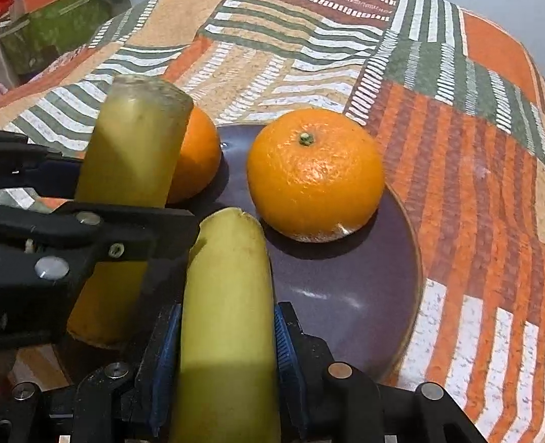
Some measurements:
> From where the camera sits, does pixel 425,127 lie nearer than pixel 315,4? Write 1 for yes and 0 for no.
1
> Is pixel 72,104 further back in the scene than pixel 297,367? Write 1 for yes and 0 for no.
1
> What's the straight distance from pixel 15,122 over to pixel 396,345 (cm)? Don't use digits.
thirty-seven centimetres
